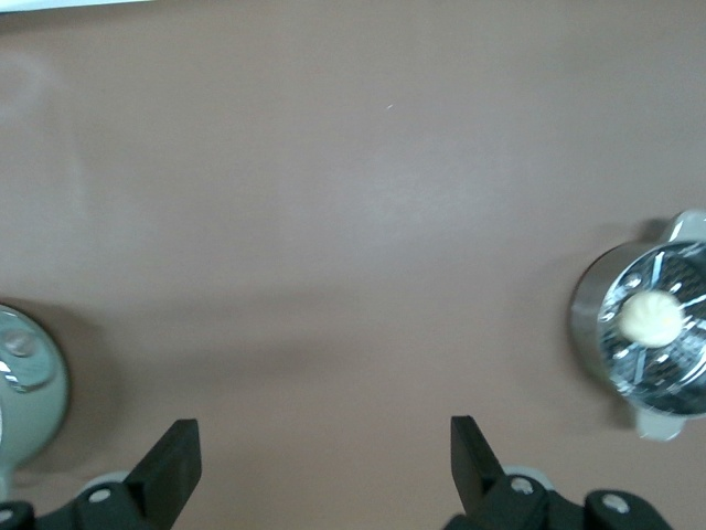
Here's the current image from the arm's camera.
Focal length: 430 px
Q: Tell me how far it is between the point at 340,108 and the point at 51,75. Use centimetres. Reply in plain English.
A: 41.2 cm
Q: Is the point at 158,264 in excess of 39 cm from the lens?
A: Yes
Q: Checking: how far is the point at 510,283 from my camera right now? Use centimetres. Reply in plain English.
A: Roughly 62.2 cm.
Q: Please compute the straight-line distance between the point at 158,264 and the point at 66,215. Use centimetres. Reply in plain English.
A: About 14.9 cm, straight-line.
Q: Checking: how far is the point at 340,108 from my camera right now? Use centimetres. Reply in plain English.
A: Estimated at 60.4 cm.
